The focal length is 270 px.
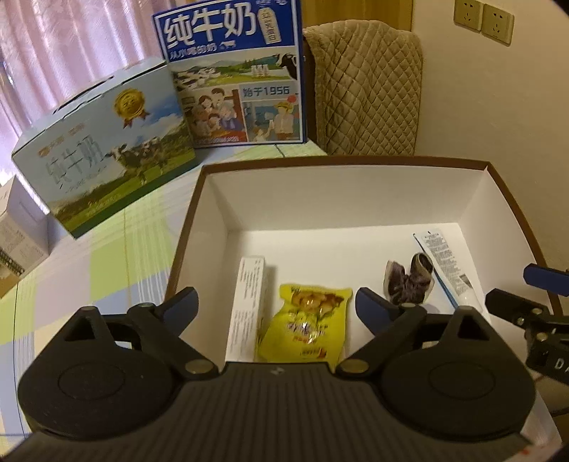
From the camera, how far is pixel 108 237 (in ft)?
1.207

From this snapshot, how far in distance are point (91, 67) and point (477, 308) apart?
150.2 cm

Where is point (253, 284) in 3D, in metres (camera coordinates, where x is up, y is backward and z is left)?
(-0.059, -0.262, 0.024)

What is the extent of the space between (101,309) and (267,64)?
1.403ft

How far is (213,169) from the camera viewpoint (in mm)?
271

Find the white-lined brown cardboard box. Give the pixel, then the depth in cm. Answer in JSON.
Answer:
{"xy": [355, 199], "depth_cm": 29.9}

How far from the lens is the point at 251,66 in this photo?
0.353 metres

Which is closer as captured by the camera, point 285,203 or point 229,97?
point 285,203

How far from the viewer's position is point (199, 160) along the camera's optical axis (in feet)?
1.520

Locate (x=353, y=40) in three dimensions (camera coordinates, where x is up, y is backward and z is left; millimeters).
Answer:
(405, -459, -166)

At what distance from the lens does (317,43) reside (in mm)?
420

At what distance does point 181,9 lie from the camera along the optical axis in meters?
0.273

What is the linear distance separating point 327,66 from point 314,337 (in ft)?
1.620

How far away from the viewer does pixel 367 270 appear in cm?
30.2

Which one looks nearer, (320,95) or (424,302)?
(424,302)

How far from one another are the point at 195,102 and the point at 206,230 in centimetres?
26.6

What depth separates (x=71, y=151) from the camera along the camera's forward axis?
0.285m
